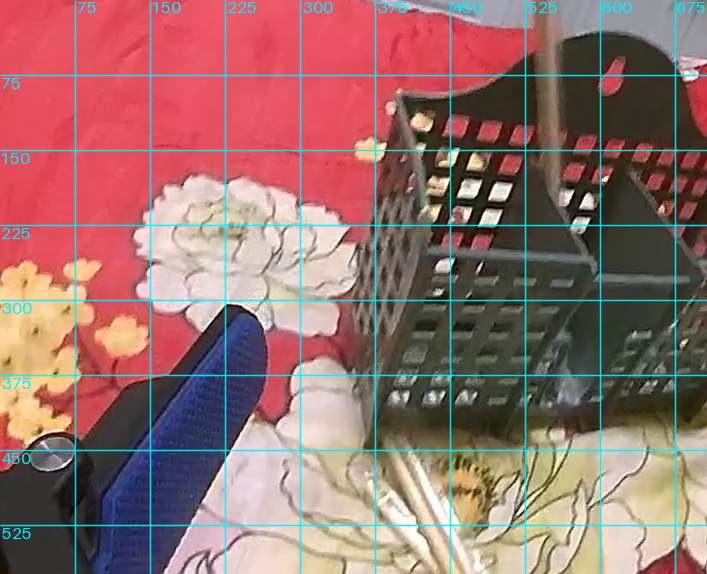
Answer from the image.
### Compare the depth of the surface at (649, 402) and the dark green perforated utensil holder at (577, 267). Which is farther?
The surface at (649, 402)

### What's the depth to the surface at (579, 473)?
27.0 centimetres

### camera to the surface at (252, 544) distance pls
23.3 centimetres

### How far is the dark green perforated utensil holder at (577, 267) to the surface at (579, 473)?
10.1 centimetres

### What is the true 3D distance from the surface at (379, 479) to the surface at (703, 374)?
16.0 centimetres

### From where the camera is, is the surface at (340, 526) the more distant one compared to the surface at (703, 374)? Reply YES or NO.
NO

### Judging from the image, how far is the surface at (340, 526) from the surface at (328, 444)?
3.7 centimetres

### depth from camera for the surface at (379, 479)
26.5 centimetres

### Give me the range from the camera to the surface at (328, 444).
27.2 centimetres

